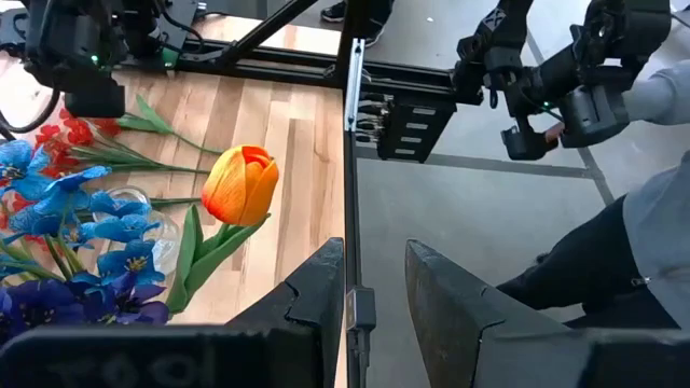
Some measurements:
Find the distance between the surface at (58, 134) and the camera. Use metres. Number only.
0.501

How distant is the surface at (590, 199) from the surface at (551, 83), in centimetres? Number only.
169.8

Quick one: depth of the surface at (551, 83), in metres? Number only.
0.457

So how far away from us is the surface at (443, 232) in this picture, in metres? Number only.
1.564

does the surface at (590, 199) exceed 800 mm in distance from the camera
Yes.

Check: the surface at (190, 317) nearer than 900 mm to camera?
Yes.

